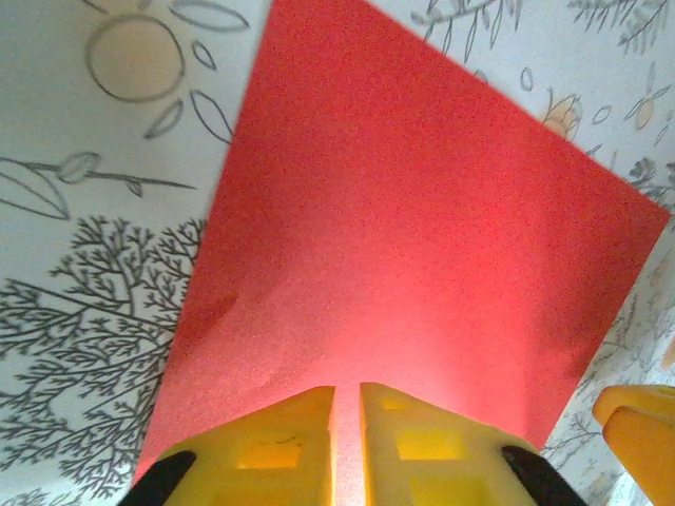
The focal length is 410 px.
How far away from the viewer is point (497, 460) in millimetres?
60

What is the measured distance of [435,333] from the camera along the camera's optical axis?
12.1 cm

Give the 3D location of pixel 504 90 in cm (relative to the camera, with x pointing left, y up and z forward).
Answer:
(-3.9, 3.9, 9.8)

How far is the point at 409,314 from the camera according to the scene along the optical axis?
0.366 feet

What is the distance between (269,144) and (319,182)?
0.042 ft

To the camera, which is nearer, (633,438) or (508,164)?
(508,164)

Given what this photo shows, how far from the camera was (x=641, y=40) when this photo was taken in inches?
4.67

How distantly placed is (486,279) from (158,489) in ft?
0.330

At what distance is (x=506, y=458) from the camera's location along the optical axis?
6.0 centimetres

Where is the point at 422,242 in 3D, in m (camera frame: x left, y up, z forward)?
(-0.020, 0.003, 0.103)

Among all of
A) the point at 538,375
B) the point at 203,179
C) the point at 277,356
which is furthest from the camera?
the point at 538,375

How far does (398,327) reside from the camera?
111mm

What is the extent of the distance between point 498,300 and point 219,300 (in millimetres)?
91

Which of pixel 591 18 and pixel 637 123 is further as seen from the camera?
pixel 637 123

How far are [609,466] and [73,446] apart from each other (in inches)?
13.75

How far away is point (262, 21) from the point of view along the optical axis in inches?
2.54

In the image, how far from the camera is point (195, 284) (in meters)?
0.076

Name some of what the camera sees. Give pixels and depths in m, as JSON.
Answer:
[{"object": "sheet", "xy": [411, 233], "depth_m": 0.100}]
